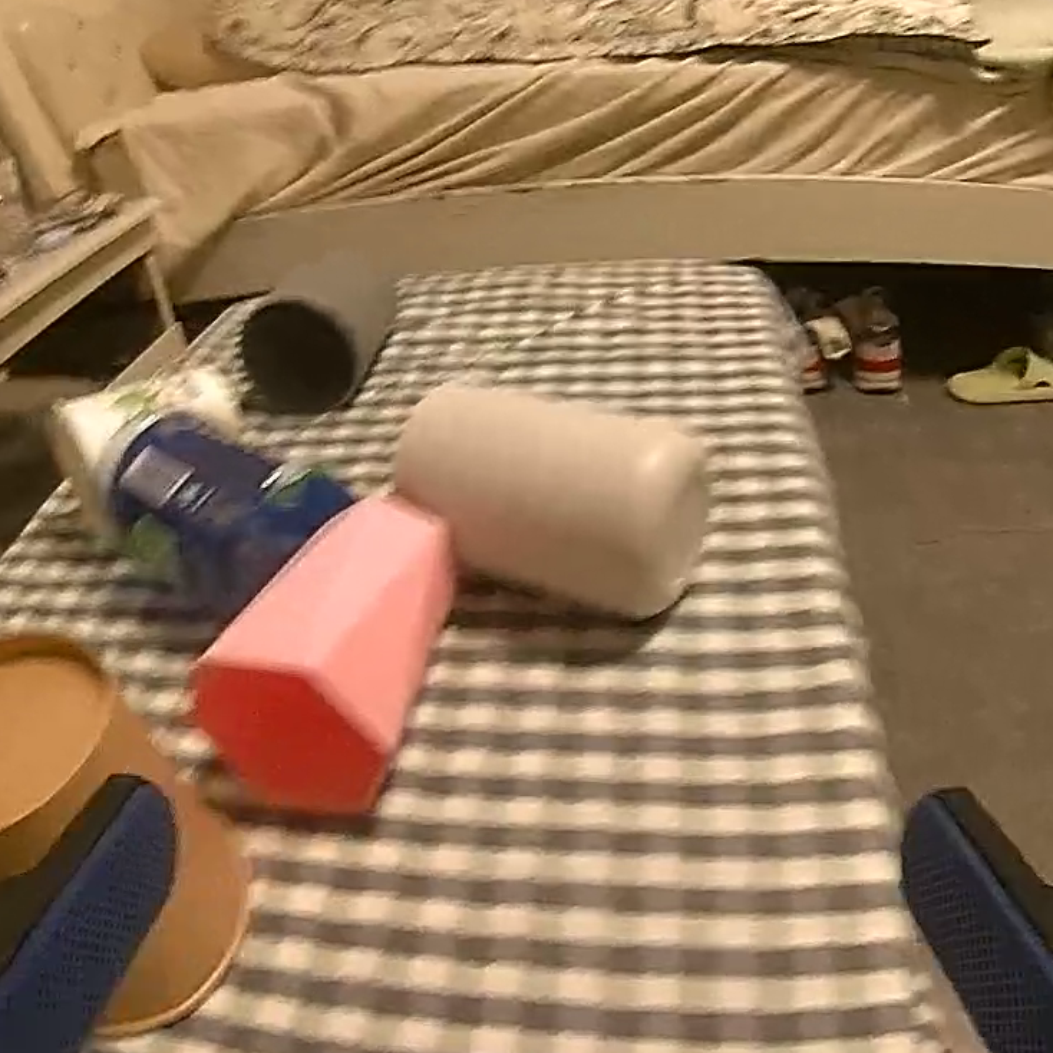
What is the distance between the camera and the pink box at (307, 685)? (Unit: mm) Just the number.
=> 232
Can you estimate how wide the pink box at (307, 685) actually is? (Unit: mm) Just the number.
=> 58
